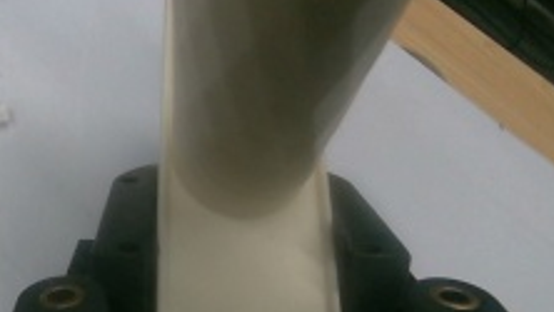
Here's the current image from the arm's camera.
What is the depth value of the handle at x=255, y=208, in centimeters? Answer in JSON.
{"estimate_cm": 9.2}

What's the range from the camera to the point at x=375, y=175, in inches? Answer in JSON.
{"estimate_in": 9.5}

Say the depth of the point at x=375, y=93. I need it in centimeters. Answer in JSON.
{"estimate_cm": 27.1}

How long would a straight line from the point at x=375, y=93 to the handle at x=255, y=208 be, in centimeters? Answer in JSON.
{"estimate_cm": 19.0}

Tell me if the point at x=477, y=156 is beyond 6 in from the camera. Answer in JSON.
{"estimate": true}

